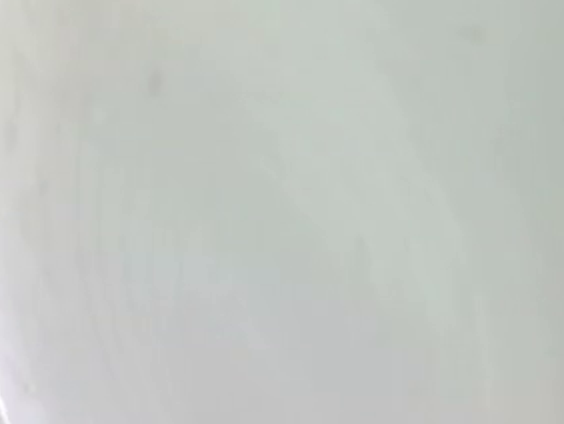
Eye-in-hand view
[INFO] camera proximity the spot at pixel <397, 179> vs the spot at pixel <9, 283>: spot at pixel <397, 179>
[INFO] camera-nearest of the spot at pixel <237, 13> and the spot at pixel <427, 47>: spot at pixel <427, 47>
[INFO] point-to-point distance the spot at pixel <427, 47>–the spot at pixel <347, 99> (meters): 0.02
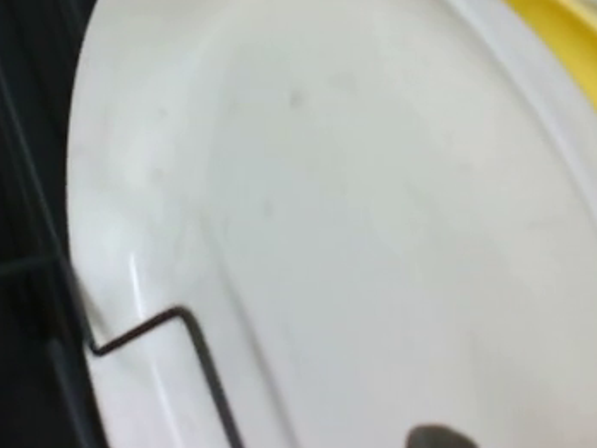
[INFO] camera proximity the spot at pixel <127, 311> vs the spot at pixel <12, 19>: spot at pixel <127, 311>
[INFO] point-to-point distance the spot at pixel <179, 184>–the spot at pixel <129, 287> (meters): 0.04
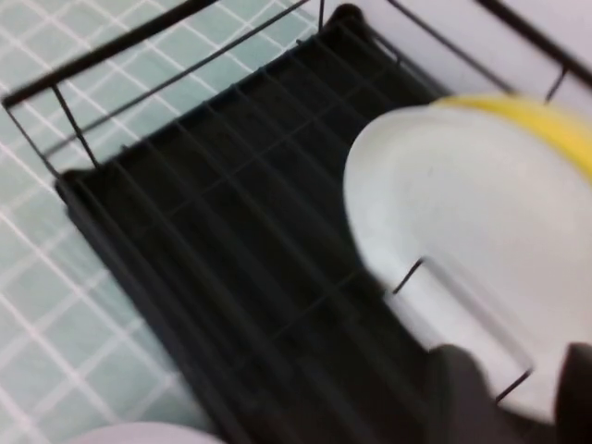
[INFO] camera proximity the spot at pixel <536, 397> vs the spot at pixel <346, 363>: spot at pixel <536, 397>
[INFO] point-to-point distance the spot at pixel <536, 397>–the spot at pixel <133, 163> (meters): 0.34
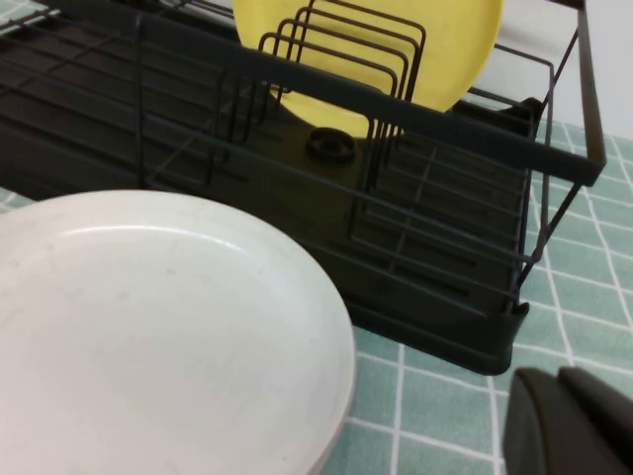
[INFO] camera proximity the spot at pixel <537, 312> vs the spot at pixel <200, 334>: spot at pixel <200, 334>
[INFO] point-to-point distance the spot at pixel <200, 334>–the spot at pixel <537, 312> (meters): 0.20
